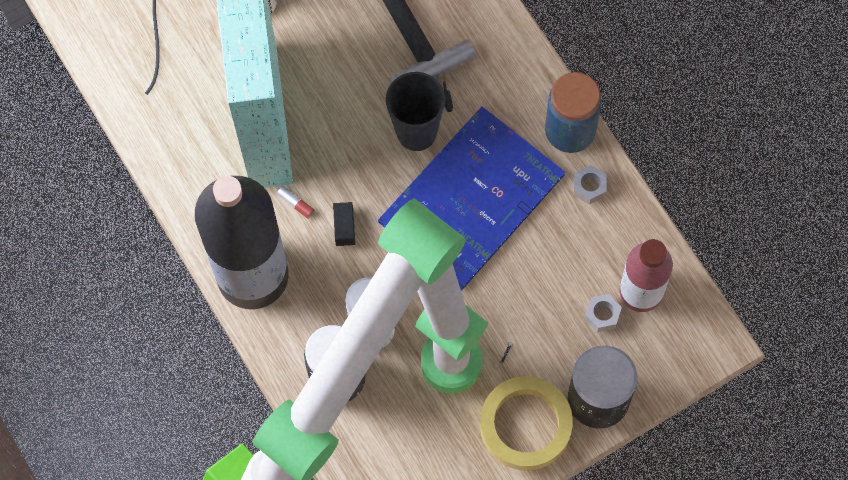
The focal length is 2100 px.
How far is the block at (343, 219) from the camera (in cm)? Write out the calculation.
True size ≈ 5.1 cm
Edge pixels: (343, 203), (345, 245)
Size in the image = √((345 - 343)² + (245 - 203)²) = 42 px
Depth = focal length · true size / size in the image = 2100 · 5.1 / 42 = 255.0 cm
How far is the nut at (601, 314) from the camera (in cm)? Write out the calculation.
True size ≈ 4.8 cm
Edge pixels: (597, 331), (608, 294)
Size in the image = √((608 - 597)² + (331 - 294)²) = 39 px
Depth = focal length · true size / size in the image = 2100 · 4.8 / 39 = 258.5 cm
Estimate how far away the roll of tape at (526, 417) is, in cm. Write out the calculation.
True size ≈ 11.1 cm
Edge pixels: (526, 376), (526, 469)
Size in the image = 469 - 376 = 93 px
Depth = focal length · true size / size in the image = 2100 · 11.1 / 93 = 250.6 cm
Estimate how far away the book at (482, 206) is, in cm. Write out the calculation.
True size ≈ 13.6 cm
Edge pixels: (431, 161), (512, 233)
Size in the image = √((512 - 431)² + (233 - 161)²) = 108 px
Depth = focal length · true size / size in the image = 2100 · 13.6 / 108 = 264.4 cm
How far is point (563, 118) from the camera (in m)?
2.495
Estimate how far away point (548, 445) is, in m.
2.452
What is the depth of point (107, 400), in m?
3.146
